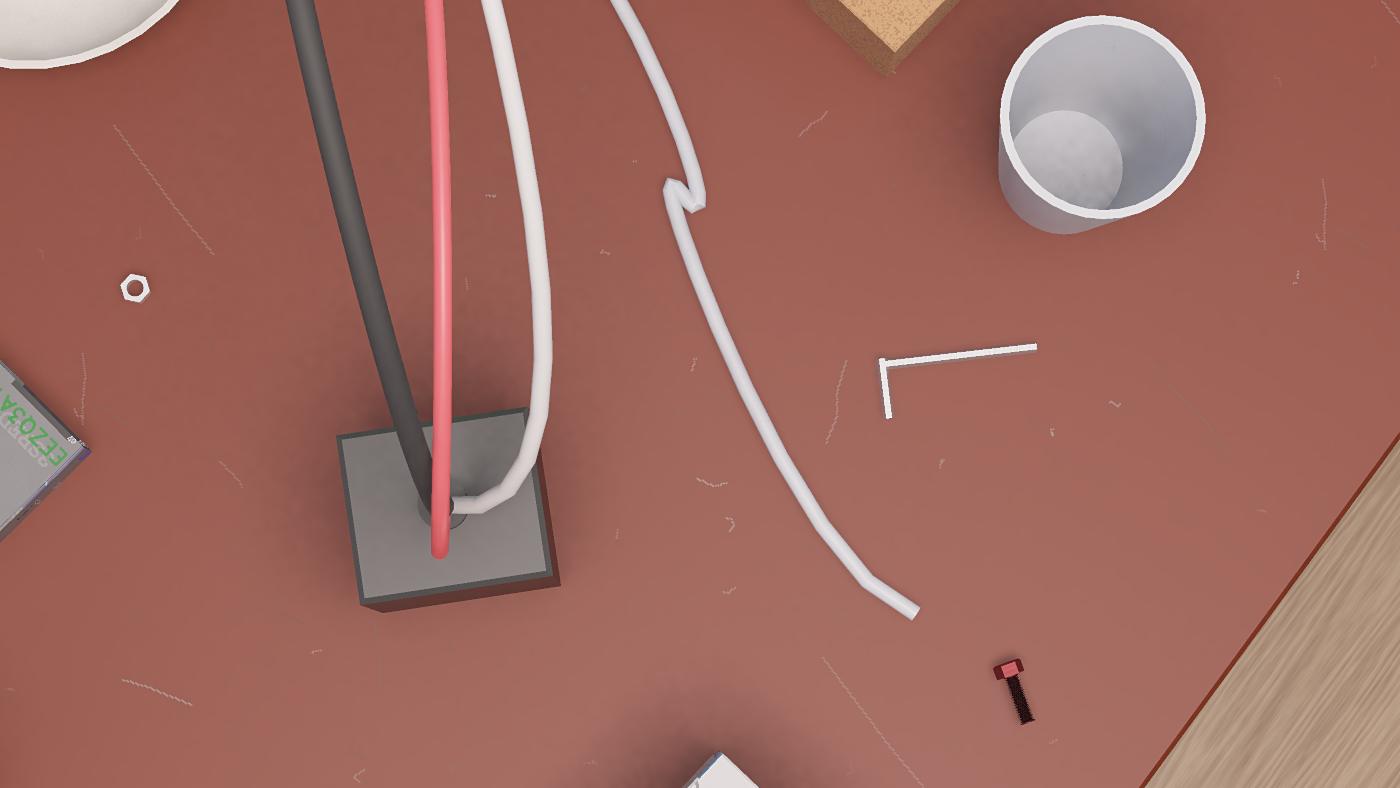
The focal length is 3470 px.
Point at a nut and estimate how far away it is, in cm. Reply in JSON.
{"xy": [128, 283], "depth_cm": 128.5}
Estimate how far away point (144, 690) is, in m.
1.276
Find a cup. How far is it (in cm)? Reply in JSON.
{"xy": [1097, 124], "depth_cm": 129.5}
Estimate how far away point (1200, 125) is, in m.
1.183
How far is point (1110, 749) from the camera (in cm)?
127.8
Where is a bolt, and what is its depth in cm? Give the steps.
Position in the image: (1015, 688)
Edge pixels: (1006, 662), (1027, 722)
Size in pixels = sqrt((1027 - 1006)^2 + (722 - 662)^2) = 64 px
Real size: about 2.4 cm
Depth = focal length * real size / size in pixels = 3470 * 2.4 / 64 = 130.1 cm
